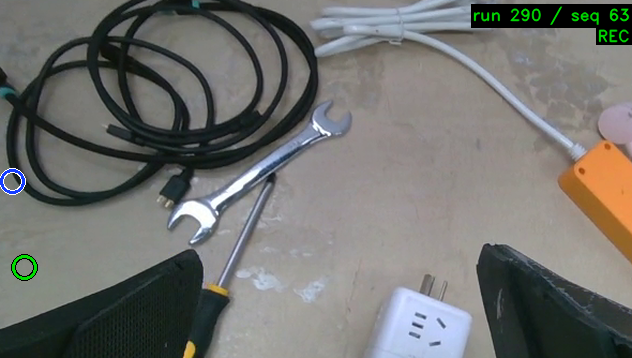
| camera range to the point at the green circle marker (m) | 0.36 |
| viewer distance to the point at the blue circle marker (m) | 0.39 |
